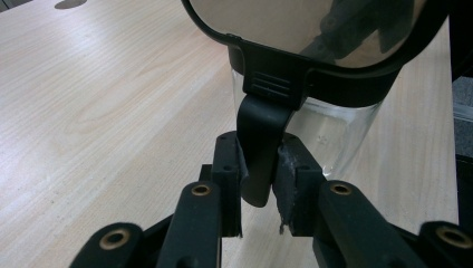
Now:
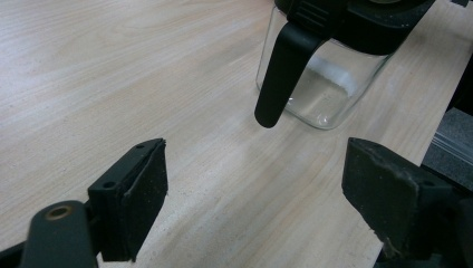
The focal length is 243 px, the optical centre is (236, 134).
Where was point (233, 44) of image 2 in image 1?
[201, 105]
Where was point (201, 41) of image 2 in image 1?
[166, 113]
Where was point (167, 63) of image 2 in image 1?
[133, 152]
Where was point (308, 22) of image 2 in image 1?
[272, 95]
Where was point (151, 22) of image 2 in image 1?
[107, 108]
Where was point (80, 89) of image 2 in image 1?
[37, 221]
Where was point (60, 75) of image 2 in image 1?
[11, 209]
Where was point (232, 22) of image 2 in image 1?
[195, 80]
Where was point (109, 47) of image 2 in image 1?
[66, 153]
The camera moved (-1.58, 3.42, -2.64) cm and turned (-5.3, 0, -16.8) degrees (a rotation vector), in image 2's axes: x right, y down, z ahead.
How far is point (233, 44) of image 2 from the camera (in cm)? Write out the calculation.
Same point in image 1: (201, 105)
Lens distortion: small
Without the rotation = (201, 105) rotated by (5.3, 0, 16.8) degrees = (214, 73)
Parallax in y = 73 − 44 = 29 px
Pixels from centre = 73 − 134 = -61 px
Depth = (focal length × move down − pixels from centre × move ahead) / parallax = (243 × 3.42 − (-61) × (-2.64)) / 29 = (831.06 − 161.04) / 29 = 670.02 / 29 = 23.1 cm
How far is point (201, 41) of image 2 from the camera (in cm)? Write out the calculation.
Same point in image 1: (166, 113)
Lens distortion: small
Without the rotation = (166, 113) rotated by (5.3, 0, 16.8) degrees = (177, 71)
Parallax in y = 71 − 41 = 30 px
Pixels from centre = 71 − 134 = -63 px
Depth = (focal length × move down − pixels from centre × move ahead) / parallax = (243 × 3.42 − (-63) × (-2.64)) / 30 = (831.06 − 166.32) / 30 = 664.74 / 30 = 22.2 cm
